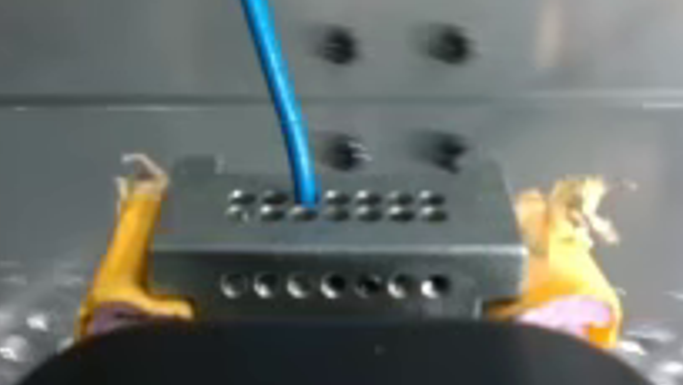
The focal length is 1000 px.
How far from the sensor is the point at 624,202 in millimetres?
275

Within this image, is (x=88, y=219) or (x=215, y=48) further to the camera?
(x=88, y=219)

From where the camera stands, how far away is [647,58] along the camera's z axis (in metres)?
0.262

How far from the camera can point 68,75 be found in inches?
11.40

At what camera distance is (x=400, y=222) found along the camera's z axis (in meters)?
0.119

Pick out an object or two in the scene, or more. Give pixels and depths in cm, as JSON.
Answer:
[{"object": "connector", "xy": [329, 239], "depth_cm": 11.5}]

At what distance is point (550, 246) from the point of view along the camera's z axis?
0.403 ft

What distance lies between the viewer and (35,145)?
298 mm

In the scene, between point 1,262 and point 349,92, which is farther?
point 1,262

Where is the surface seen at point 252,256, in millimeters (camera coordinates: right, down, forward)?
(-10, 7, 114)

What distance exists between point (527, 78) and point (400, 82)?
1.35 inches

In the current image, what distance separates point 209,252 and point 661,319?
0.201 m

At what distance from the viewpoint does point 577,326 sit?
121 millimetres

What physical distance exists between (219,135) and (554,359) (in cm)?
21.3

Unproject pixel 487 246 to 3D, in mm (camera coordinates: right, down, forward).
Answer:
(17, 6, 114)

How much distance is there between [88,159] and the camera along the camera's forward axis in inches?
11.68

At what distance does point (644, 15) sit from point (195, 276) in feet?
0.591
